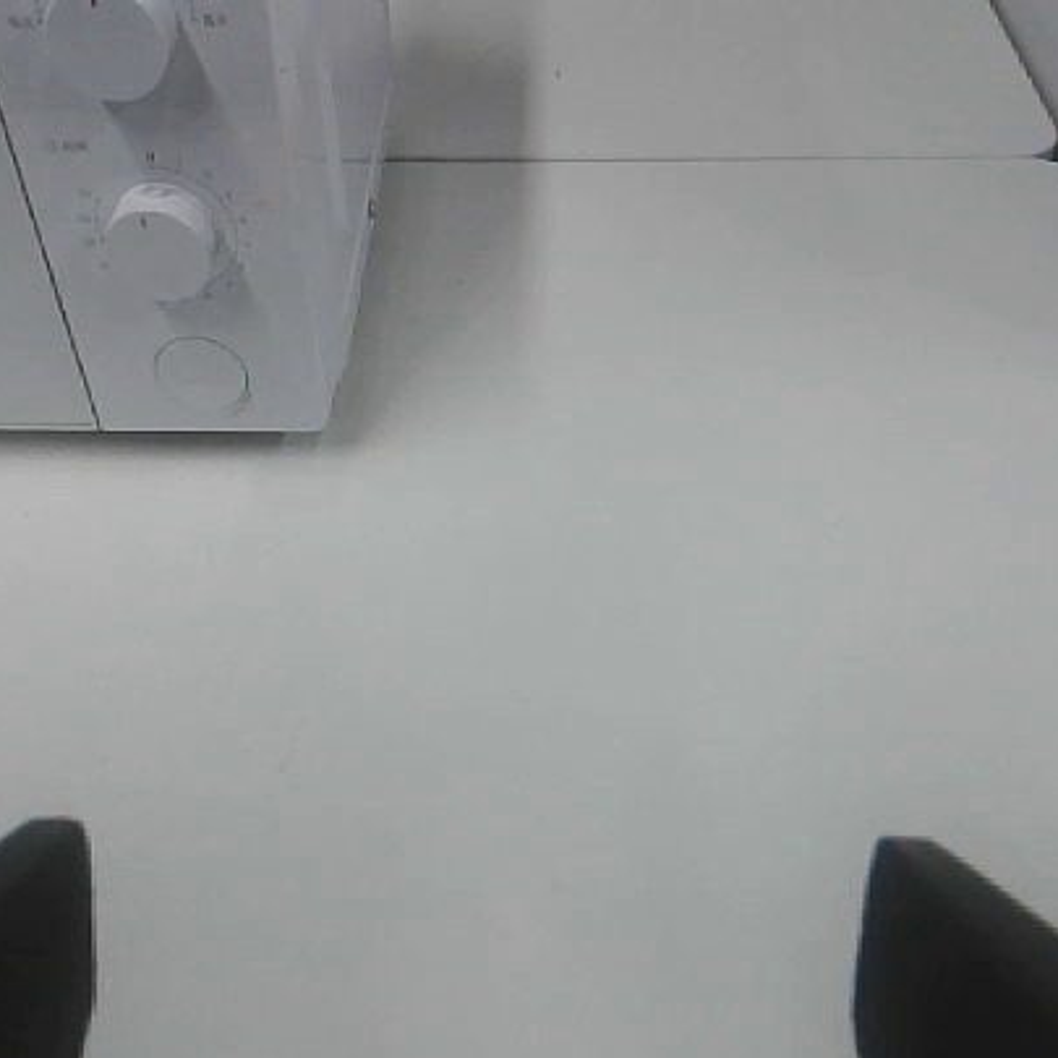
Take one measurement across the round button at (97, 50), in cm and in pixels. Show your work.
Actual span ≈ 3.6 cm
Opposite edges: (50, 50), (171, 50)
Span in pixels = 171 − 50 = 121 px
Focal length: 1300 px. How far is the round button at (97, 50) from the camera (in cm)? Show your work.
Distance from the camera = focal length × actual span ÷ span in pixels = 1300 × 3.6 ÷ 121 = 38.7 cm
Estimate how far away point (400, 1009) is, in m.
0.360
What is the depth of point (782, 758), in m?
0.415
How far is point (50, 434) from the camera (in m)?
0.539
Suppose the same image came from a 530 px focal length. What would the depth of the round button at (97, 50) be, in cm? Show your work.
Distance from the camera = focal length × actual span ÷ span in pixels = 530 × 3.6 ÷ 121 = 15.8 cm
